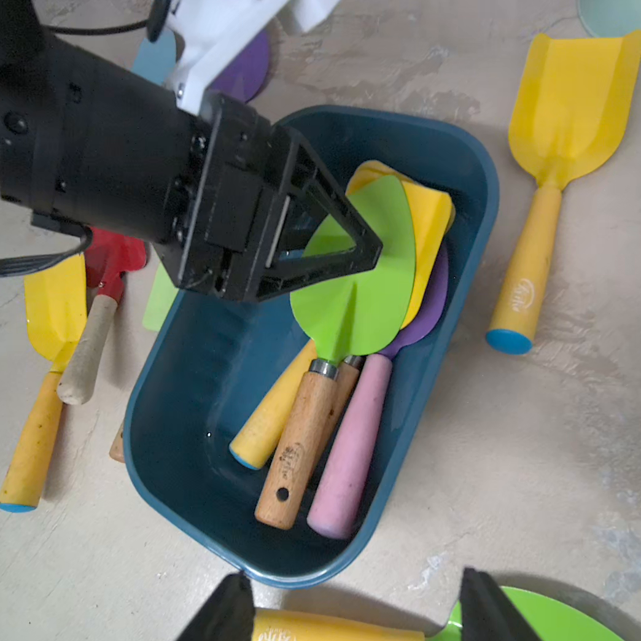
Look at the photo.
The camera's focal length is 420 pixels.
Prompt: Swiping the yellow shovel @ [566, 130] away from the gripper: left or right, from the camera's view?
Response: right

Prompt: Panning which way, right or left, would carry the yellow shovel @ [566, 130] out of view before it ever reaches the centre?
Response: left

